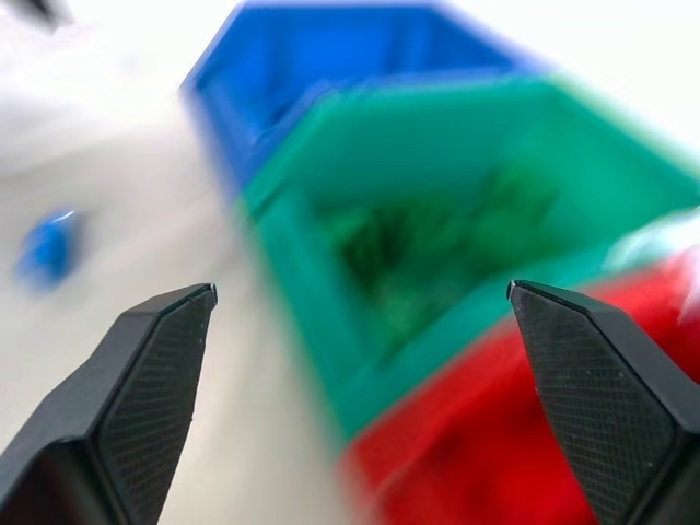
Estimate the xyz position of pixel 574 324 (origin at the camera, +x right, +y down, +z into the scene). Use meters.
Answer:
(0.041, 0.011, 0.076)

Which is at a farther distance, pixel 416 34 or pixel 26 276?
pixel 416 34

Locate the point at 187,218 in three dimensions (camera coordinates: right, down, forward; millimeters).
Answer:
(-85, -23, 235)

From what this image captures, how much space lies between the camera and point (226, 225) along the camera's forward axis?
0.757 ft

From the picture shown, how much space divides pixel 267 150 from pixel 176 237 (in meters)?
0.067

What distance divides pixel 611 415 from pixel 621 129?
0.618 ft

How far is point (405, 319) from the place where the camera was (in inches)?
7.35

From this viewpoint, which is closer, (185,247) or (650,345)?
(650,345)

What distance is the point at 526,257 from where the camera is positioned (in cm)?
21.8

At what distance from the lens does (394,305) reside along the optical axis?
0.630 ft

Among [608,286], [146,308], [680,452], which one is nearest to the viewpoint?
[680,452]

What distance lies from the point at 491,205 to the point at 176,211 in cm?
17.4

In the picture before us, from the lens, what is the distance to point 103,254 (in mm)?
215

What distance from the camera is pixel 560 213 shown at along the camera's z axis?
232 mm

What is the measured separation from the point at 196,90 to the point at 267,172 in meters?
0.110

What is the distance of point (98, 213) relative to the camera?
0.236 meters

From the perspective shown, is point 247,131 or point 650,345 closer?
point 650,345

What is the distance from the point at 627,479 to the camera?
6.3 centimetres

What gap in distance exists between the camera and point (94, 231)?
0.741 ft

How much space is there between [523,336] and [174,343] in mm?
73

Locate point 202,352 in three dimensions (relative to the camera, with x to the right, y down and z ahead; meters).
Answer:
(-0.030, 0.020, 0.093)

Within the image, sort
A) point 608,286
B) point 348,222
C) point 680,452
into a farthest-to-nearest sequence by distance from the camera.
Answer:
point 348,222
point 608,286
point 680,452

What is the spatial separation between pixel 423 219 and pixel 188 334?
0.162m
